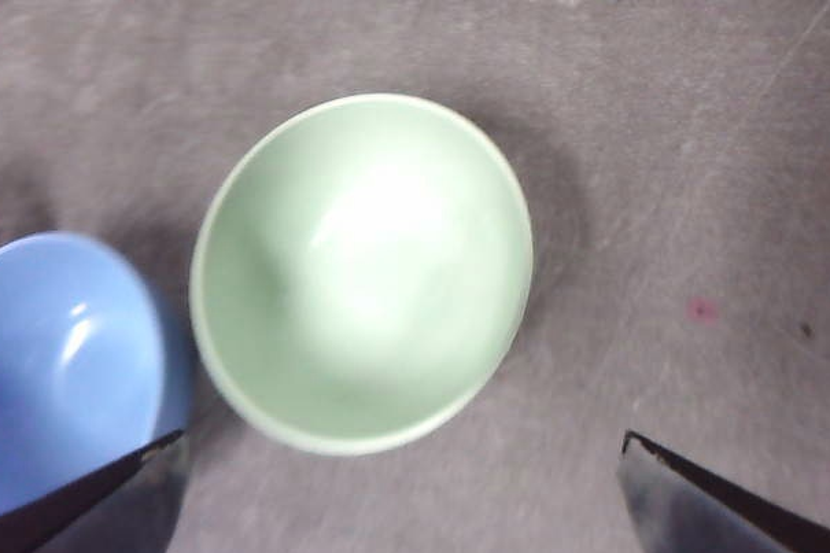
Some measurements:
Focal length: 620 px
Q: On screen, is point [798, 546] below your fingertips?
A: Yes.
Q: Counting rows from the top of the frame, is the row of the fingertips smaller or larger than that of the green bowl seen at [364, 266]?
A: Larger.
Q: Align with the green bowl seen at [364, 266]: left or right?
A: Left.
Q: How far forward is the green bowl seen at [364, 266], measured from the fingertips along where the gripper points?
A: 16.5 cm.
